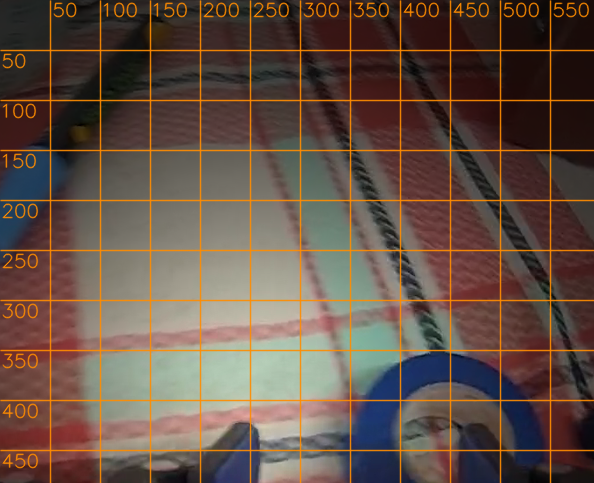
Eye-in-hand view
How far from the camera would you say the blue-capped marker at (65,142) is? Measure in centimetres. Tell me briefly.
About 21.7cm.
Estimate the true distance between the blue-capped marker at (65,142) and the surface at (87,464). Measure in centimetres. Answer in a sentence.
My estimate is 11.1cm.
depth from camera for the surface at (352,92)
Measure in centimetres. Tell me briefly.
Somewhere near 27.4cm.
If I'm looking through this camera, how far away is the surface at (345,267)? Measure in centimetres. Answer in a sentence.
The camera is 21.8cm from the surface at (345,267).
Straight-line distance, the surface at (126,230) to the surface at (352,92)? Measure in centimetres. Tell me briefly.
Somewhere around 11.6cm.
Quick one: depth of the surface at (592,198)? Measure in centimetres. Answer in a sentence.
I'd say 26.1cm.
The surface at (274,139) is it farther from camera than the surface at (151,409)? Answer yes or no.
Yes
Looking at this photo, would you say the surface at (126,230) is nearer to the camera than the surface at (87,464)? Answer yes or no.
No
